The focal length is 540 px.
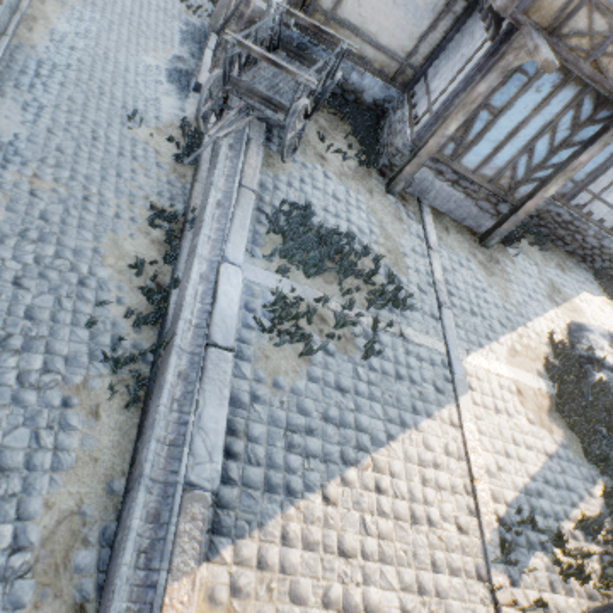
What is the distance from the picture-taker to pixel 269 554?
5.89 meters

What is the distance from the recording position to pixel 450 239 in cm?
1137

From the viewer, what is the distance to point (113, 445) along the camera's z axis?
6.56 m

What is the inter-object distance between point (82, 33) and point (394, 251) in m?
10.0

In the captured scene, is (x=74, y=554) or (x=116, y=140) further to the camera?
(x=116, y=140)

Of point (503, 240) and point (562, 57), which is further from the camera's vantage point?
point (503, 240)

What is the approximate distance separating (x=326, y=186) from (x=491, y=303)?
4.05m

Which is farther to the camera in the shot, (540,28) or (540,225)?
(540,225)

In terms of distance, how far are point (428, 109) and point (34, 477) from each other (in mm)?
9076

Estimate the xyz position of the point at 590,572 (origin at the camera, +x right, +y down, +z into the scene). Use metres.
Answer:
(3.88, 3.56, 7.69)

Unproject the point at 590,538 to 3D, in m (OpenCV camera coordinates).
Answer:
(4.29, 3.43, 8.44)

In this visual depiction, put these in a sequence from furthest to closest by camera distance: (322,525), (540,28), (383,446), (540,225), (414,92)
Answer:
(540,225), (414,92), (540,28), (383,446), (322,525)

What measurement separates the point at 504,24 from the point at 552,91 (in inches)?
61.0

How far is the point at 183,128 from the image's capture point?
12.1 m

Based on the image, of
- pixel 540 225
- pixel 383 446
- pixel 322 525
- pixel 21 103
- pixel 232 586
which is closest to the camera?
pixel 232 586

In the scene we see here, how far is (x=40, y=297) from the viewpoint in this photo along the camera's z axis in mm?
7437

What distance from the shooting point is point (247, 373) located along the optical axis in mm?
6923

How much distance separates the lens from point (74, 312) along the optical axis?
7532 mm

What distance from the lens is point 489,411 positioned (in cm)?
889

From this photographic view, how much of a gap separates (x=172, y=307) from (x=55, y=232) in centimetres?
219

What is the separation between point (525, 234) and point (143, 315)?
9.84 meters

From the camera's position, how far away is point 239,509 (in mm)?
5977

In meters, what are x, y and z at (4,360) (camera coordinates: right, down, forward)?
(-3.44, 0.56, 6.62)
